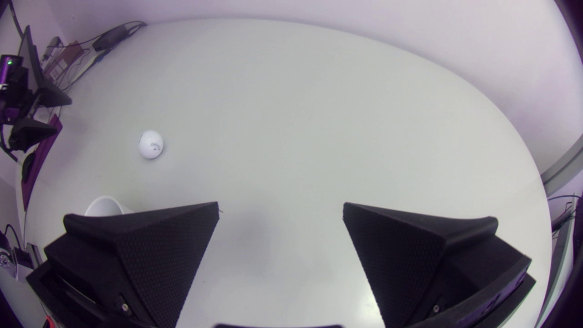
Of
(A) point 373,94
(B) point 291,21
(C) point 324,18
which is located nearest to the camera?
(A) point 373,94

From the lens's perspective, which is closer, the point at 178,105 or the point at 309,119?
the point at 309,119

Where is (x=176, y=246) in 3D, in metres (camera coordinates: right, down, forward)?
(-0.040, 0.035, 0.065)

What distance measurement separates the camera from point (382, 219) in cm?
7.3

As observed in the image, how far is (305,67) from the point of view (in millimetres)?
367

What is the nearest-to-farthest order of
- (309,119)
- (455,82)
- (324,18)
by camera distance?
(309,119) < (455,82) < (324,18)

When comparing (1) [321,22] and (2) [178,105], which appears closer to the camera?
(2) [178,105]

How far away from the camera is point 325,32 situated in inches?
17.43

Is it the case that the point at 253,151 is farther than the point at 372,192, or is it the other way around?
the point at 253,151

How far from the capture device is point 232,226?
0.229 m

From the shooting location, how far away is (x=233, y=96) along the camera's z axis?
337 millimetres

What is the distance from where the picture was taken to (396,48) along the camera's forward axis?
1.343ft

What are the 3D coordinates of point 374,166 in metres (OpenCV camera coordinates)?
(0.120, 0.017, 0.258)

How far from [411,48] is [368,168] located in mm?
384

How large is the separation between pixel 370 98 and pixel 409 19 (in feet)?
0.865

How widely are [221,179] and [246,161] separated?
4.1cm

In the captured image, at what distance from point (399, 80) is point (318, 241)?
1.086 ft

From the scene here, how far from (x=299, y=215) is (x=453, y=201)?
0.744 ft

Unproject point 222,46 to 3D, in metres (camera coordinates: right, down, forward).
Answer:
(-0.146, -0.256, 0.433)

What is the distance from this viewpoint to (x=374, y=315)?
0.163 m

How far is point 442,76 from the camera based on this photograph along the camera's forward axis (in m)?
0.358

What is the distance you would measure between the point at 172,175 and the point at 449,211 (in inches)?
15.58

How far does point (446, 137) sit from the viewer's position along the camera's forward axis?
0.274 m
